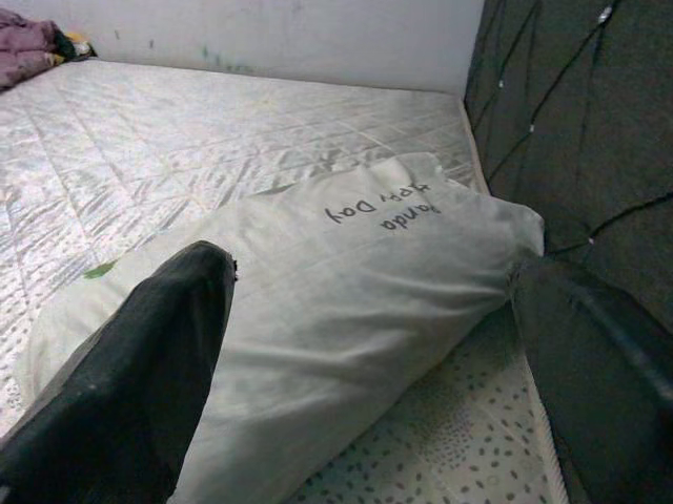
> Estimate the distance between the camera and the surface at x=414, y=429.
0.466 metres.
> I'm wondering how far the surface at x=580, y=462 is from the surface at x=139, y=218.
0.794 metres.
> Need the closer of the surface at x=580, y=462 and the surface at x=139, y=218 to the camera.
The surface at x=580, y=462.
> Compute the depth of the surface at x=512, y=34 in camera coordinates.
0.844 metres.
